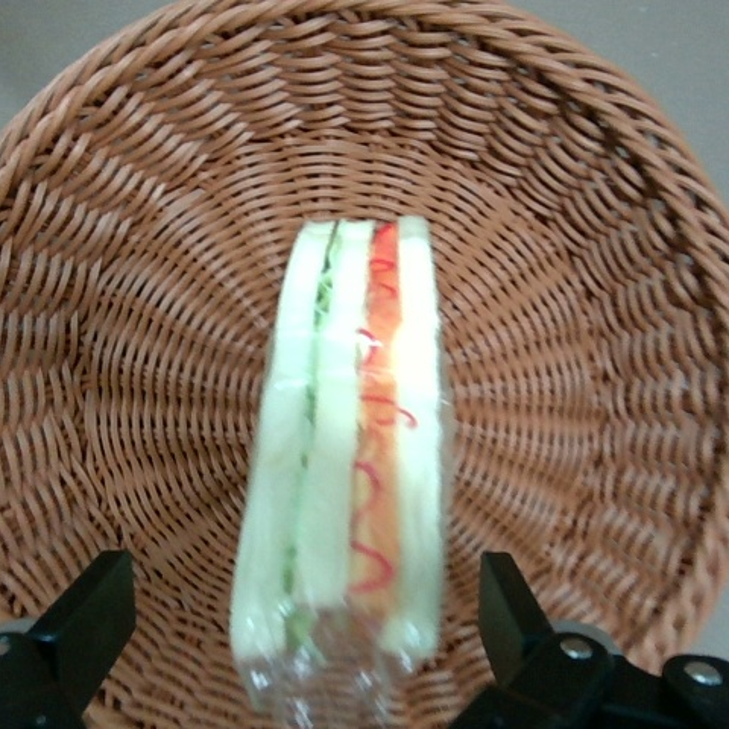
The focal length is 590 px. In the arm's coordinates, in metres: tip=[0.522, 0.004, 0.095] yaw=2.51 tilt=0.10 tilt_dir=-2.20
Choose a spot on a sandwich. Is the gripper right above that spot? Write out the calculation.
Sandwich: pixel (351, 457)
Going straight down, the gripper lands at: (311, 560)
Error right in the picture ≈ 0.011 m
Error up in the picture ≈ 0.031 m
Picture right, in the arm's axes = (cos(yaw), sin(yaw)) = (cos(2.51), sin(2.51)) = (-0.807, 0.590)
Picture up, in the arm's axes = (-sin(yaw), cos(yaw)) = (-0.590, -0.807)
Move = error right × picture right + error up × picture up = 0.011 × (-0.807, 0.590) + 0.031 × (-0.590, -0.807) = (-0.027, -0.019) m
Goal = tip + move = (0.522, 0.004) + (-0.027, -0.019) = (0.495, -0.015) m
Length of the move = √((-0.027)² + (-0.019)²) = 0.033 m
Lined up (within 0.02 m)? 0.033 ≥ 0.02, so no
